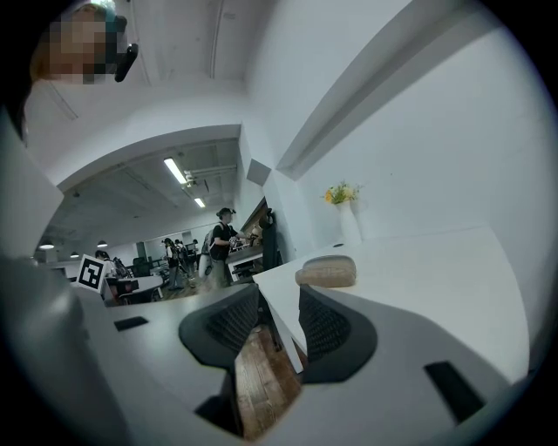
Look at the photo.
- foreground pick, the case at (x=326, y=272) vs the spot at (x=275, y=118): The case at (x=326, y=272).
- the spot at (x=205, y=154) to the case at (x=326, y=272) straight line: 3.69 metres.
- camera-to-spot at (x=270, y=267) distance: 1.13 metres.
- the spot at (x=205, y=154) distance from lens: 2.89 metres.
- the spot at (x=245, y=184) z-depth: 2.76 metres.
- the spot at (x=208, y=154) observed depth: 2.94 metres.
